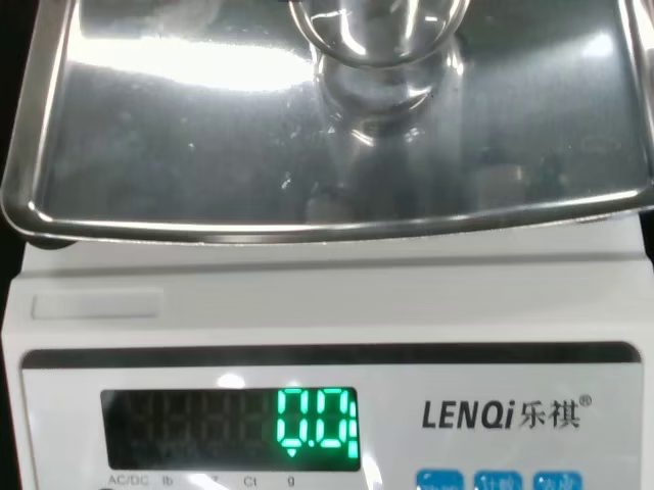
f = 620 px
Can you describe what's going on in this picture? A white electronic weighing scale with a shiny metal tray is seen from above. A round, reflective metal object is partly visible at the top edge of the picture. The front panel carries a digital readout, a brand name and some buttons.
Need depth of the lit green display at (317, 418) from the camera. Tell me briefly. Maybe 18.2 centimetres.
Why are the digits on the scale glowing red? The digits aren't red; they are glowing green.
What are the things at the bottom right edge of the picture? They are blue buttons on the scale's front panel, partly cut off by the edge of the picture.
